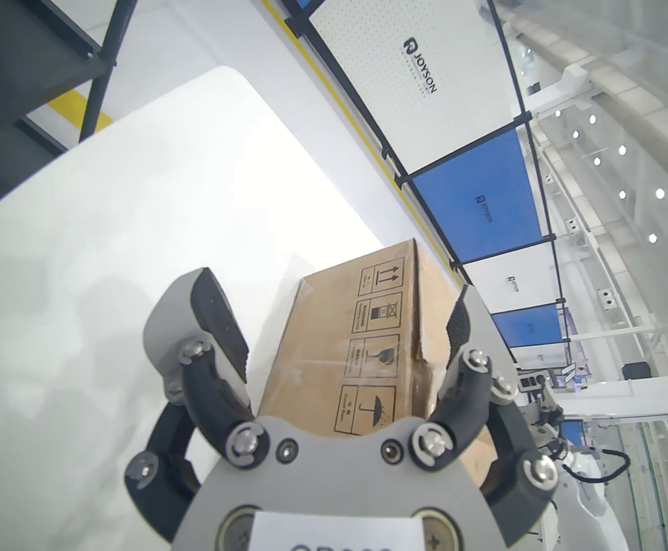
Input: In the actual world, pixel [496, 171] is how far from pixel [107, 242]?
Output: 2.76 metres
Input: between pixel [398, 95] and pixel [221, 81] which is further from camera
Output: pixel [398, 95]
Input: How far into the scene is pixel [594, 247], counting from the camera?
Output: 4.65 metres
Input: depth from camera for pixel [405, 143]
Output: 2.23 metres
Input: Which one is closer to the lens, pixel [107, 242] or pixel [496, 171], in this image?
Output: pixel [107, 242]
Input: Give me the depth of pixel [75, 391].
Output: 0.15 metres
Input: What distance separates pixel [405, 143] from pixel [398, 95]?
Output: 0.40 metres
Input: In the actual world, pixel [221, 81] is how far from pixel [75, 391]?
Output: 0.36 metres
